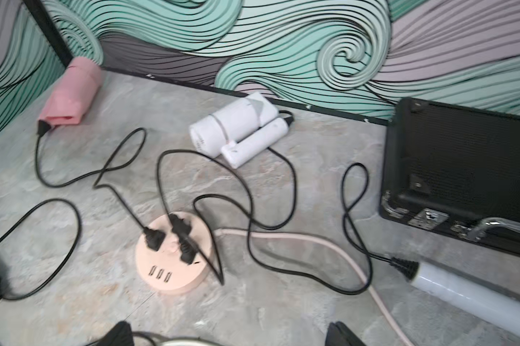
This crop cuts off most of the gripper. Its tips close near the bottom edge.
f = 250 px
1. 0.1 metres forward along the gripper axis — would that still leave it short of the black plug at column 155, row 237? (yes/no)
yes
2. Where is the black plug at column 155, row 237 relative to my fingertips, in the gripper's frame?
0.097 metres to the left; 0.107 metres down; 0.214 metres forward
